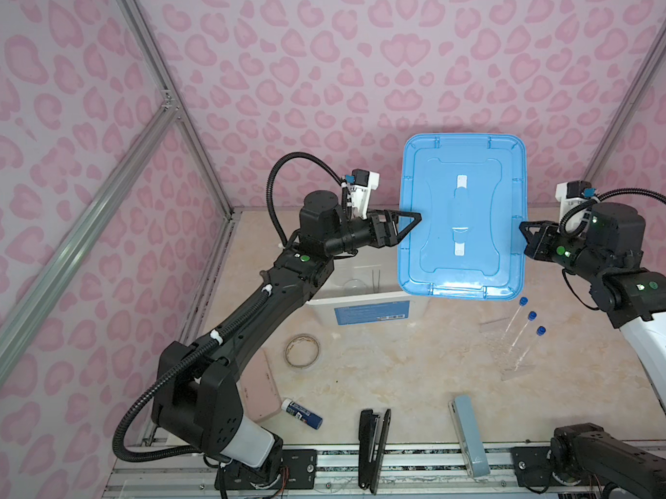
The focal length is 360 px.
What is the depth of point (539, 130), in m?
1.054
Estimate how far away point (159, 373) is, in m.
0.441
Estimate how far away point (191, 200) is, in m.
1.068
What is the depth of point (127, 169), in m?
0.761
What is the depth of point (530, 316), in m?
0.799
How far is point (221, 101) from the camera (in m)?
0.976
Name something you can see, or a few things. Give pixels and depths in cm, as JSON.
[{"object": "round wire ring", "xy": [302, 350], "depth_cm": 92.1}, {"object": "pink glasses case", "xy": [258, 385], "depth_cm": 83.5}, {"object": "blue glue stick", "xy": [288, 405], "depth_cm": 81.1}]
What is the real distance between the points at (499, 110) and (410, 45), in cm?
30.6
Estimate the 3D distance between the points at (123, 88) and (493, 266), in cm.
87.5
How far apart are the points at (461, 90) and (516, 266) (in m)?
0.512
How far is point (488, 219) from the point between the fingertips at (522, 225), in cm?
6.6
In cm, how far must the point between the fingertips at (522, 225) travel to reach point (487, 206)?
7.7
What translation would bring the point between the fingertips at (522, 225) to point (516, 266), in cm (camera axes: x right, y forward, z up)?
-1.2, 0.1, -8.2
